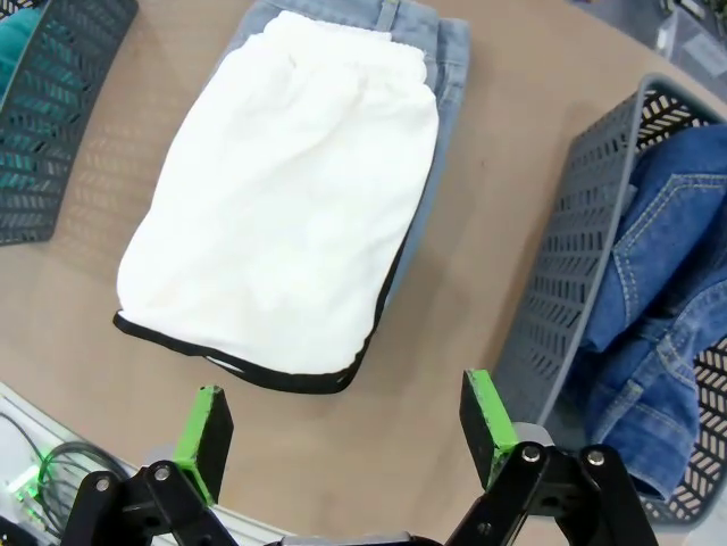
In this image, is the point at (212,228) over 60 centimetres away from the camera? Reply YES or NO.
NO
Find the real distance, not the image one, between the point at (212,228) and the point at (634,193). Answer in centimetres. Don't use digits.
Twenty-nine centimetres
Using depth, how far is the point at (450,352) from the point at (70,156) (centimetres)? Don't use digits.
Forty-one centimetres
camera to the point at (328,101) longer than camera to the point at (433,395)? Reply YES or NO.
NO
